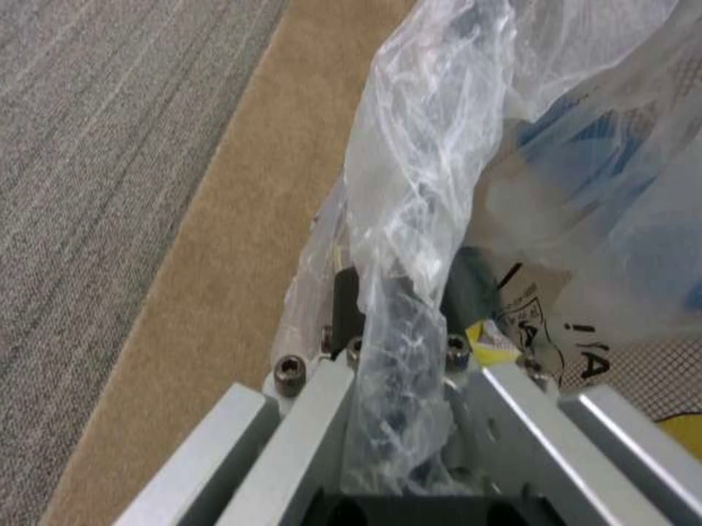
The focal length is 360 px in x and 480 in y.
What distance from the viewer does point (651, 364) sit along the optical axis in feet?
0.635

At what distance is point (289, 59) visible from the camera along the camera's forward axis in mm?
700

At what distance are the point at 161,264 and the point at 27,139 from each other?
233 millimetres

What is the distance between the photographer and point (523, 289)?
23.9cm

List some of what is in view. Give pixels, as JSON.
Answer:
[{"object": "crinkly white bag", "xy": [417, 169]}]

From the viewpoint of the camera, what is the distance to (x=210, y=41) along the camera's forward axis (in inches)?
25.92

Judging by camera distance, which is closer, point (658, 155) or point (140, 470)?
point (658, 155)

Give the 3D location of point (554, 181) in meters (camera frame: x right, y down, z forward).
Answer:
(0.110, -0.035, 0.191)

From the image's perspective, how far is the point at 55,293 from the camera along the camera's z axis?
0.431 m

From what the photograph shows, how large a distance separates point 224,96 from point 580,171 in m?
0.584

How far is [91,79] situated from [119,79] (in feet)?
0.124

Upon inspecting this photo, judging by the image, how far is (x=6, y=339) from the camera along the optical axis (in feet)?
1.312

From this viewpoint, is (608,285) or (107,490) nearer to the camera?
(608,285)

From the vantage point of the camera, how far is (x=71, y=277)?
0.443 meters

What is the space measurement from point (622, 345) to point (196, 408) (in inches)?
16.57

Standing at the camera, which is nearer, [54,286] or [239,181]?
[54,286]

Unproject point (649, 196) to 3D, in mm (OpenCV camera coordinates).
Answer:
(150, -26, 177)

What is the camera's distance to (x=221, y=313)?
480mm
